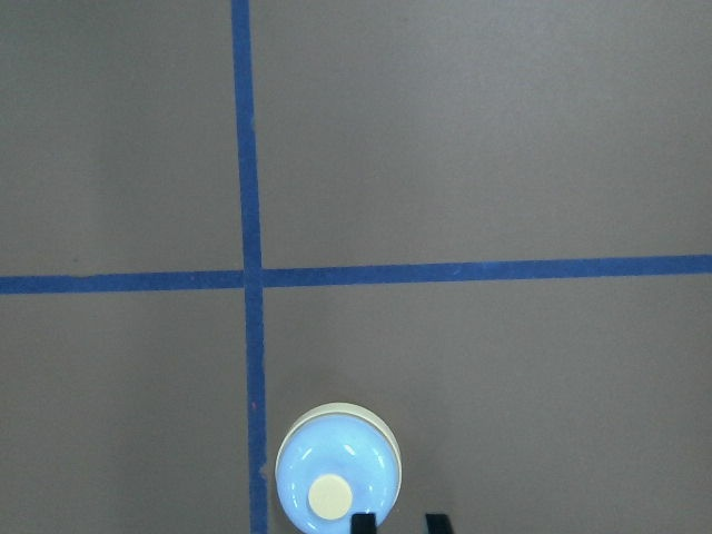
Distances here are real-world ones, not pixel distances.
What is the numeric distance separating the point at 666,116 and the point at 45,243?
29.7cm

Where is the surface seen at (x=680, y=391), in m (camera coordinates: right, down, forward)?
(0.152, 0.059, 0.240)

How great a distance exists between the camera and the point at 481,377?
240mm

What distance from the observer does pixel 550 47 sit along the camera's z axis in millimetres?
237

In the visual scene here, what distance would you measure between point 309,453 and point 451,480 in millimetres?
68

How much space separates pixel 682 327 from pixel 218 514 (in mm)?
237

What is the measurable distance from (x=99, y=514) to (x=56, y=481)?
0.03m

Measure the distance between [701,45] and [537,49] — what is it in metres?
0.08

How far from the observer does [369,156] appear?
0.780 feet

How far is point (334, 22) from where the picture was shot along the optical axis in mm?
237

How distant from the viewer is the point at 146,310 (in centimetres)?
24.3

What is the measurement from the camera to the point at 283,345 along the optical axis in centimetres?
24.1

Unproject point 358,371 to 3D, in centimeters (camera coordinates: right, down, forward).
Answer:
(0.1, 5.0, 24.0)

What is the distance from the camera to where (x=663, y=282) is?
23.8 cm

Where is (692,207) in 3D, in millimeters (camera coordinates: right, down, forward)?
(156, -27, 237)

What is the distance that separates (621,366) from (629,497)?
0.06 metres

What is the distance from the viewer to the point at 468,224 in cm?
23.8

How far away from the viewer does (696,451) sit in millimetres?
241
